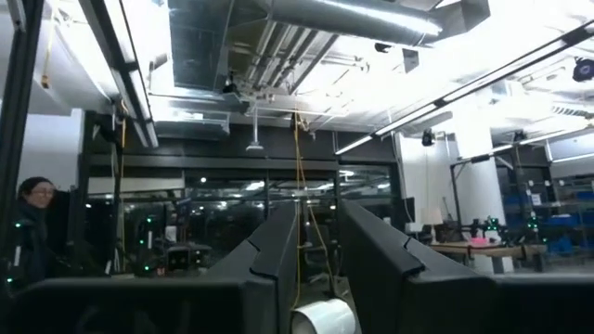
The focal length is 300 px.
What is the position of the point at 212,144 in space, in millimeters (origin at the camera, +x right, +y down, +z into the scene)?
(-1293, -329, 4651)

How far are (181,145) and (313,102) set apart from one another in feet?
6.774

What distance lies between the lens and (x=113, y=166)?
12.668 feet

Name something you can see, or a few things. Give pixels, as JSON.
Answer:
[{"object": "person", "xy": [32, 223]}]

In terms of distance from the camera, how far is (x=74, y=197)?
3245mm

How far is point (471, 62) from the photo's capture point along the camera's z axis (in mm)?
3039

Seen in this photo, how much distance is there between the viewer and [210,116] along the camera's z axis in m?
4.318

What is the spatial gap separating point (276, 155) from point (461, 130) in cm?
294.5

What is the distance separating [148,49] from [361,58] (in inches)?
88.59

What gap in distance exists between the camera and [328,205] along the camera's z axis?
4.801 meters

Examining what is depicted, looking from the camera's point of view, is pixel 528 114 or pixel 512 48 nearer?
pixel 512 48

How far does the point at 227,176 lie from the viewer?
4.569 m

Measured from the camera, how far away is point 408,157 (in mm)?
4849

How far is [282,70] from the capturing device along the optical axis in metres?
3.451

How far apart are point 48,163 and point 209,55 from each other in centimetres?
214.1

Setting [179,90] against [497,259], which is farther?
[179,90]

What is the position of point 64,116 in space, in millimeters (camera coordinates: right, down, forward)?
(-2715, -576, 3500)

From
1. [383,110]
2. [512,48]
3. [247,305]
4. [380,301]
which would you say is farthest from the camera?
[383,110]
